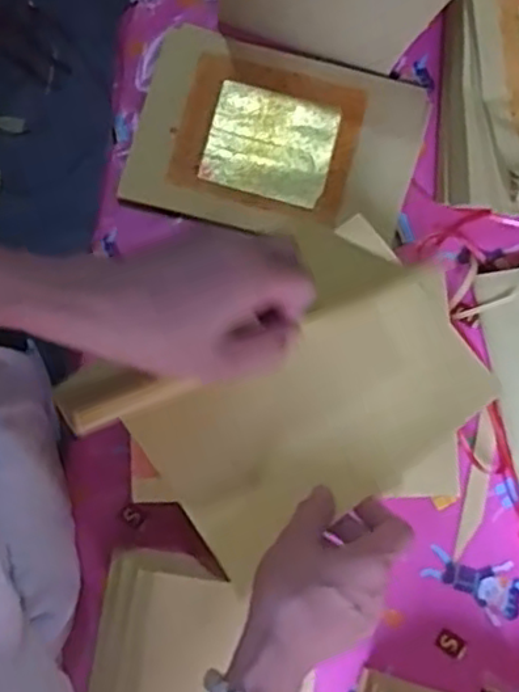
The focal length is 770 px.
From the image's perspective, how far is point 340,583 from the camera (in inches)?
18.53

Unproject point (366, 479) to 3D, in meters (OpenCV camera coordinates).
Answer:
(0.071, 0.087, 0.557)

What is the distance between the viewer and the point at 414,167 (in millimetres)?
648

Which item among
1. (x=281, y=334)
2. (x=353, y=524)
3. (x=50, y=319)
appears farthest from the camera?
(x=353, y=524)

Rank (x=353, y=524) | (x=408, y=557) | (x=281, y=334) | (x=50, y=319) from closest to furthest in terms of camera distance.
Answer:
(x=50, y=319) → (x=281, y=334) → (x=353, y=524) → (x=408, y=557)

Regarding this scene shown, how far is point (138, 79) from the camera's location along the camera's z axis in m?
0.640

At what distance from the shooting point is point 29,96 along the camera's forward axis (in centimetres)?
138.7

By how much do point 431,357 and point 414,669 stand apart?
0.245 meters

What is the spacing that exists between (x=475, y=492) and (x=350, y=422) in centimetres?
14.3

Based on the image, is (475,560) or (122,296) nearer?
(122,296)

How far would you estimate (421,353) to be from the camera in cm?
55.6

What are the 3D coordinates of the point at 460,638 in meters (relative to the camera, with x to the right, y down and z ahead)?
(0.148, 0.214, 0.638)

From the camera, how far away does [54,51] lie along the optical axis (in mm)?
1378

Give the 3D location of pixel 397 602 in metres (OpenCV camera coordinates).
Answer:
(0.102, 0.189, 0.639)

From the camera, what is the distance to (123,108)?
0.641 metres

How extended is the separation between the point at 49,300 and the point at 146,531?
31.1cm

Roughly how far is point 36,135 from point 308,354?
1020 millimetres

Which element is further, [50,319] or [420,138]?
[420,138]

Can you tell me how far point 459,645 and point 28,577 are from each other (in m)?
0.342

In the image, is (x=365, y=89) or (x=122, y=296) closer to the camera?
(x=122, y=296)

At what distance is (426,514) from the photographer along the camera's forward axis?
64.2 centimetres

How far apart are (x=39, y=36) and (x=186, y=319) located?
1.225 m

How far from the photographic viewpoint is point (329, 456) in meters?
0.558
